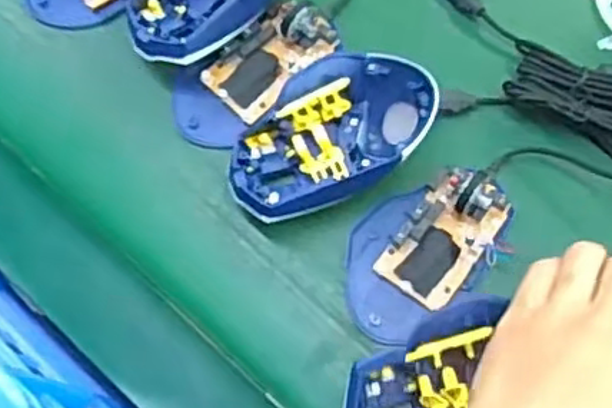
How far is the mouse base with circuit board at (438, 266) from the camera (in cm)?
45.2
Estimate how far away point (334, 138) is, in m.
0.445
